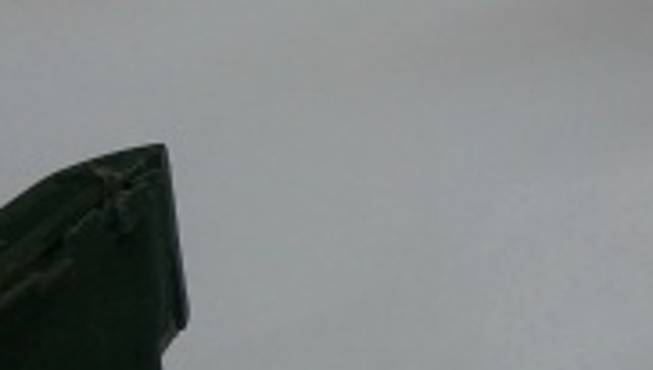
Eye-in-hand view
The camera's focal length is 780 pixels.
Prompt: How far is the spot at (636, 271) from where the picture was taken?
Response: The camera is 21.6 cm from the spot at (636, 271).

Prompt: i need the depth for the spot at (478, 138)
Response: Its depth is about 27.2 cm.

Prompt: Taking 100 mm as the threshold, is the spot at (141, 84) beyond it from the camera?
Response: Yes.

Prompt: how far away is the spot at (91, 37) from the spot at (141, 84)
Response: Roughly 4.8 cm in a straight line.

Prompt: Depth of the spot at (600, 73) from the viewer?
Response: Roughly 29.4 cm from the viewpoint.

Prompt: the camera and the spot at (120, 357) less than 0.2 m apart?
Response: Yes.

